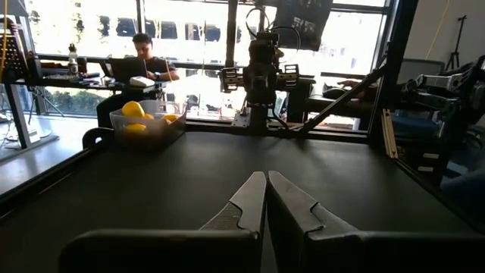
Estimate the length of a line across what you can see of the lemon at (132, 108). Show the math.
Physical size: about 5.2 cm
Endpoints: (122, 108), (143, 110)
Apparent size = sqrt((143 - 122)^2 + (110 - 108)^2) = 21 px
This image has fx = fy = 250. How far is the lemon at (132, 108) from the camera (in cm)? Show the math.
Distance from the camera = focal length * physical size / apparent size = 250 * 5.2 / 21 = 61.9 cm
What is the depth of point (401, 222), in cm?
39.1
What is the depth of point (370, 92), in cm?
86.5
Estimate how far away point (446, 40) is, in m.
2.520
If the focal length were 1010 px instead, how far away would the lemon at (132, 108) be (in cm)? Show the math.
Distance from the camera = focal length * physical size / apparent size = 1010 * 5.2 / 21 = 250.1 cm
